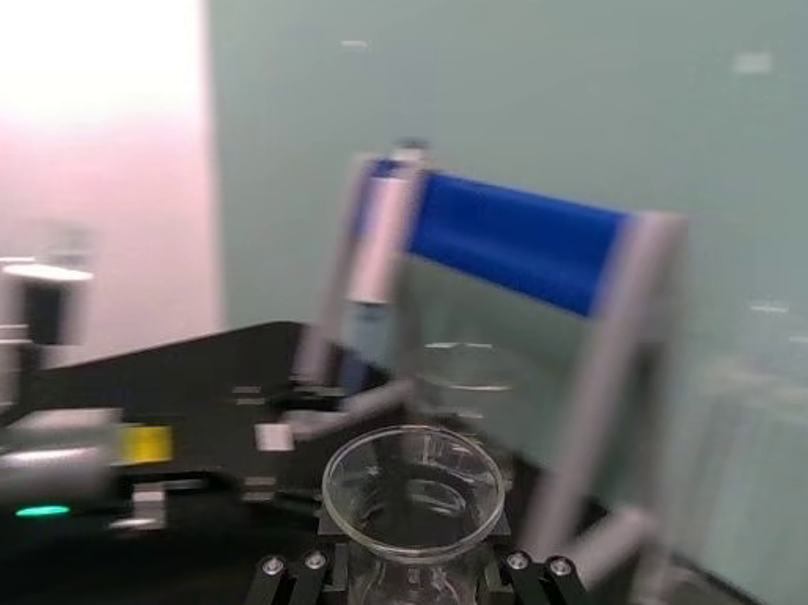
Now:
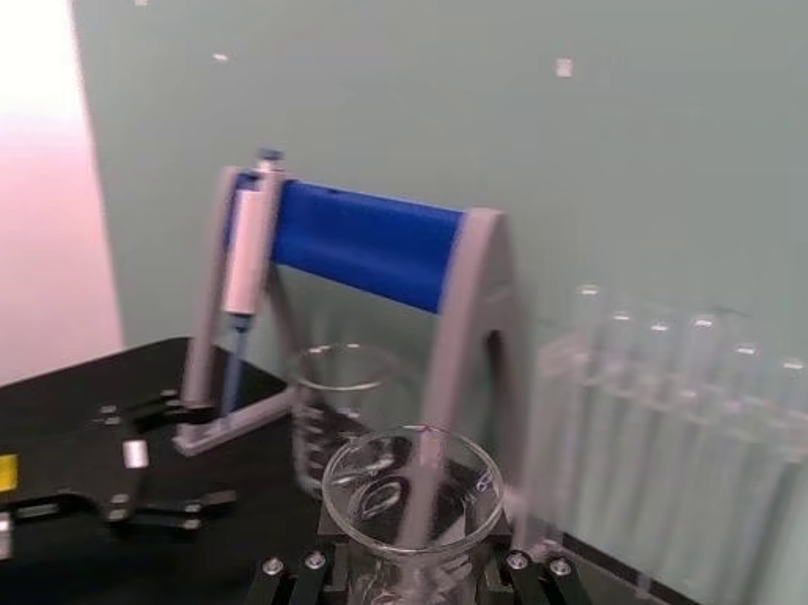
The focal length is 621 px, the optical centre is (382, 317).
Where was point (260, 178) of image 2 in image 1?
[403, 166]
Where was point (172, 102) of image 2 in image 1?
[298, 89]
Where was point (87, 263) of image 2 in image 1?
[198, 243]
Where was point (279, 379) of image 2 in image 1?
[385, 372]
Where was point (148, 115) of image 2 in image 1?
[272, 101]
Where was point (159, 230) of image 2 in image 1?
[273, 215]
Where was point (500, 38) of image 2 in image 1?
[674, 29]
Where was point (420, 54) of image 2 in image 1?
[577, 45]
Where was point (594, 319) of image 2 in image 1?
[765, 339]
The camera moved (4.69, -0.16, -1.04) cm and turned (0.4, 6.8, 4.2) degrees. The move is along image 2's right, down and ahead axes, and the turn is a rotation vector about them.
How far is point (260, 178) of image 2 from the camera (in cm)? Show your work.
In image 1: (403, 166)
Lens distortion: small
With the camera's turn undone = (403, 166) rotated by (-0.4, -6.8, -4.2) degrees = (318, 172)
Shift in x = 318 - 260 = 58 px
Pixels from centre = 318 - 382 = -64 px
Depth = (focal length · move right - pixels from centre · move ahead) / shift = (621 · 4.69 - (-64) · (-1.04)) / 58 = (2912.49 - 66.56) / 58 = 2845.93 / 58 = 49.1 cm
